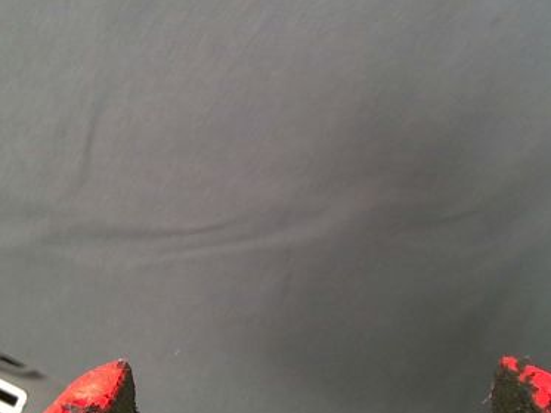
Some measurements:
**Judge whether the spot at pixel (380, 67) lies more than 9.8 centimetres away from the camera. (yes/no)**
Yes

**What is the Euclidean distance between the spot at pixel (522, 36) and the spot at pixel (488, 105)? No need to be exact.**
2 centimetres

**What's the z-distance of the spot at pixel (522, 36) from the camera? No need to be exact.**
17 centimetres

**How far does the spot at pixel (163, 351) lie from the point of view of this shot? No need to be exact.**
21 centimetres

